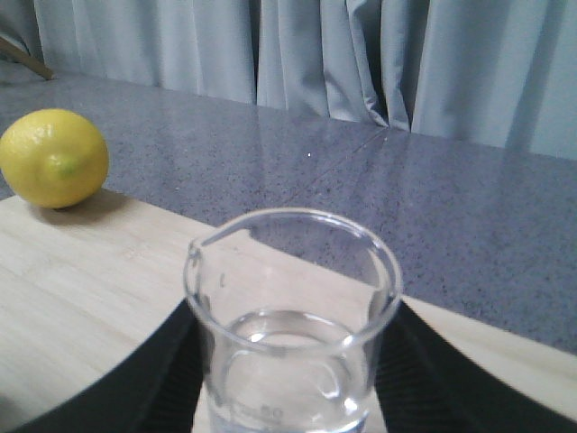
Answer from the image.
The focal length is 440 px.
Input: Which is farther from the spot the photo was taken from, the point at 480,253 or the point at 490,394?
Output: point at 480,253
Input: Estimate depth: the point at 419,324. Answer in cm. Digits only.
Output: 9.8
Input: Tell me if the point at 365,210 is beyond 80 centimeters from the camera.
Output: No
